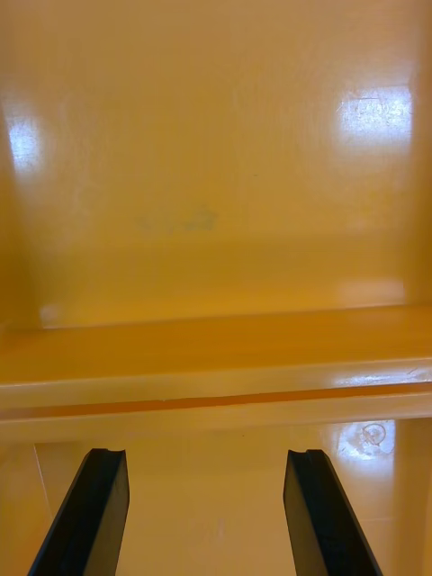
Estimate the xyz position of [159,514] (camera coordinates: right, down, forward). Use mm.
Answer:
(-39, 182, 282)

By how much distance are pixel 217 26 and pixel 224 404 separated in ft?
0.672

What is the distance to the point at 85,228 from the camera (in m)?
0.223

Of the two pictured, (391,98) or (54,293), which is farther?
(54,293)

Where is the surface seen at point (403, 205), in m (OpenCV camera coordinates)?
(0.122, -0.051, 0.219)

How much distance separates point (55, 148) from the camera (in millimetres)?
211

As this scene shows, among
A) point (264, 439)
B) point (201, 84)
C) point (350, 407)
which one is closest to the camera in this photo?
point (350, 407)

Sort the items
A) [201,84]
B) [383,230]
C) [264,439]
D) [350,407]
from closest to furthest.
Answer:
[350,407] → [201,84] → [383,230] → [264,439]

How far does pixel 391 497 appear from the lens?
27.9 centimetres

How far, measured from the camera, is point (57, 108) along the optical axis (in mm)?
205

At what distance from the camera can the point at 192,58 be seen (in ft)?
0.650

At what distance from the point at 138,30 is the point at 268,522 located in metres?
0.355

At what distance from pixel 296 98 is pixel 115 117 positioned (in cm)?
10.5

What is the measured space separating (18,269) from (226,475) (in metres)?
0.213

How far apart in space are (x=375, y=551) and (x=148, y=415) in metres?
0.255

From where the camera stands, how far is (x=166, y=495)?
10.91 inches

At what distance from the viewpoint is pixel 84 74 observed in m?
0.200

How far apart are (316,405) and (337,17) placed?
20.9cm

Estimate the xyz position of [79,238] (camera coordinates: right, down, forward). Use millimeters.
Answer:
(-82, -32, 225)

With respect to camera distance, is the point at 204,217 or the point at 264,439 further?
the point at 264,439

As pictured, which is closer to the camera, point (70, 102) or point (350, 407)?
point (350, 407)

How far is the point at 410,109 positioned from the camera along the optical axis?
20.5 centimetres

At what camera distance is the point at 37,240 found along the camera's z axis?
0.226 metres
